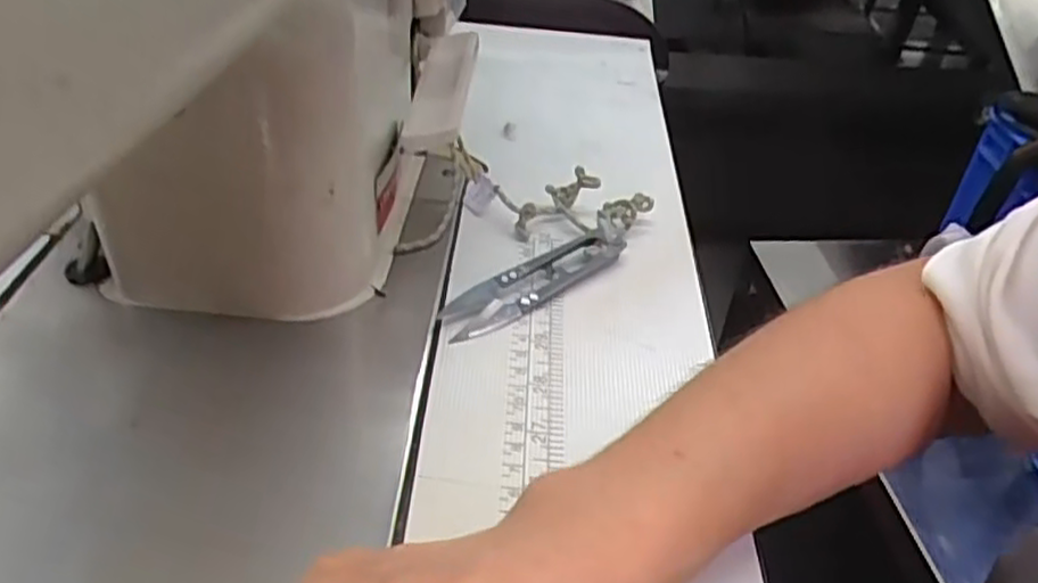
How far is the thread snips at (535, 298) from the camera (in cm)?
36.7
